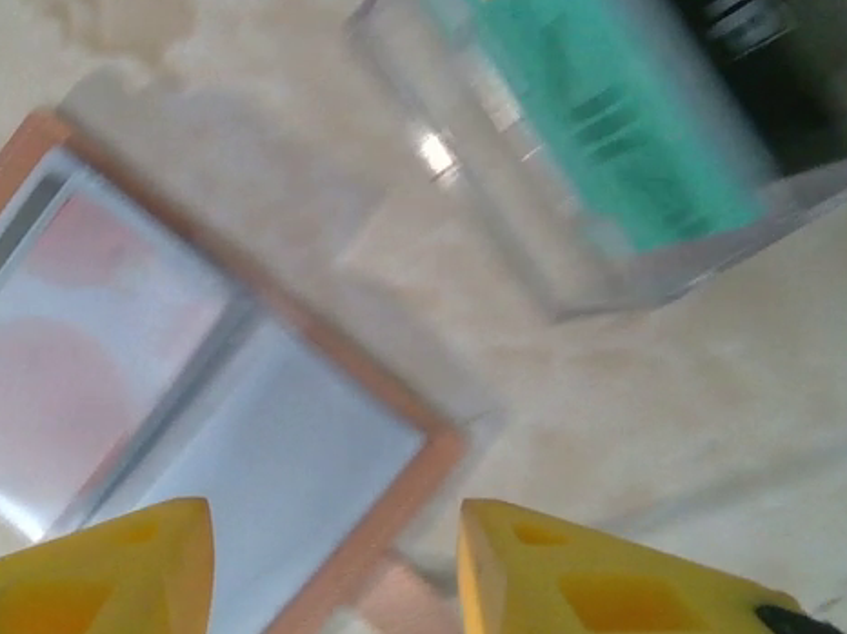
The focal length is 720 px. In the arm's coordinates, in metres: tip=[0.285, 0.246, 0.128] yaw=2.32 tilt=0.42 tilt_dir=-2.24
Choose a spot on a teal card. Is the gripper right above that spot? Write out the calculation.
Teal card: at (587, 93)
Going straight down, the gripper lands at: (360, 369)
Error right in the picture ≈ 0.055 m
Error up in the picture ≈ 0.073 m
Picture right, in the arm's axes = (cos(yaw), sin(yaw)) = (cos(2.32), sin(2.32)) = (-0.681, 0.732)
Picture up, in the arm's axes = (-sin(yaw), cos(yaw)) = (-0.732, -0.681)
Move = error right * picture right + error up * picture up = 0.055 * (-0.681, 0.732) + 0.073 * (-0.732, -0.681) = (-0.091, -0.009) m
New position = tip + move = (0.285, 0.246) + (-0.091, -0.009) = (0.194, 0.237) m
Length of the move = sqrt((-0.091)^2 + (-0.009)^2) = 0.091 m
Lined up (within 0.02 m)? 0.091 >= 0.02, so no
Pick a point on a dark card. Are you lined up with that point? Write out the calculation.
Dark card: at (742, 4)
Going straight down, the gripper lands at: (360, 369)
Error right in the picture ≈ 0.085 m
Error up in the picture ≈ 0.089 m
Picture right, in the arm's axes = (cos(yaw), sin(yaw)) = (cos(2.32), sin(2.32)) = (-0.681, 0.732)
Picture up, in the arm's axes = (-sin(yaw), cos(yaw)) = (-0.732, -0.681)
Move = error right * picture right + error up * picture up = 0.085 * (-0.681, 0.732) + 0.089 * (-0.732, -0.681) = (-0.123, 0.002) m
New position = tip + move = (0.285, 0.246) + (-0.123, 0.002) = (0.162, 0.248) m
Length of the move = sqrt((-0.123)^2 + 0.002^2) = 0.123 m
Lined up (within 0.02 m)? 0.123 >= 0.02, so no
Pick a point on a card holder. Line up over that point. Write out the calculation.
Card holder: at (160, 400)
Going straight down, the gripper lands at: (360, 369)
Error right in the picture ≈ -0.057 m
Error up in the picture ≈ -0.007 m
Picture right, in the arm's axes = (cos(yaw), sin(yaw)) = (cos(2.32), sin(2.32)) = (-0.681, 0.732)
Picture up, in the arm's axes = (-sin(yaw), cos(yaw)) = (-0.732, -0.681)
Move = error right * picture right + error up * picture up = -0.057 * (-0.681, 0.732) + (-0.007) * (-0.732, -0.681) = (0.044, -0.037) m
New position = tip + move = (0.285, 0.246) + (0.044, -0.037) = (0.329, 0.209) m
Length of the move = sqrt(0.044^2 + (-0.037)^2) = 0.057 m
Already lined up (within 0.02 m)? 0.057 >= 0.02, so no
